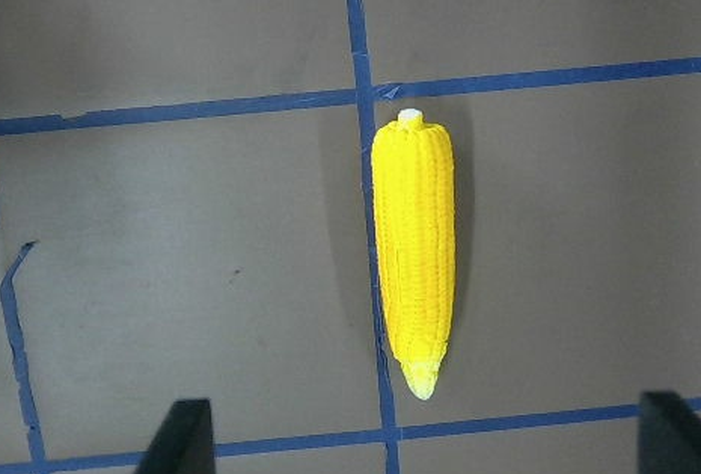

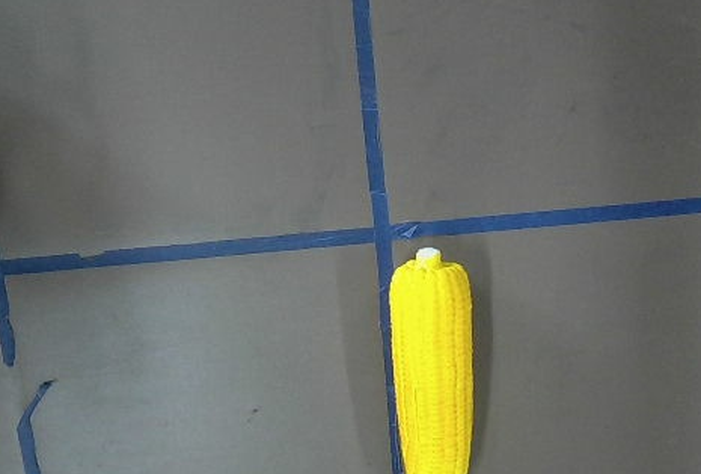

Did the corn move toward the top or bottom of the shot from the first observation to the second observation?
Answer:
bottom
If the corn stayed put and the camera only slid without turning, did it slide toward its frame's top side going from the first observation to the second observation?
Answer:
yes
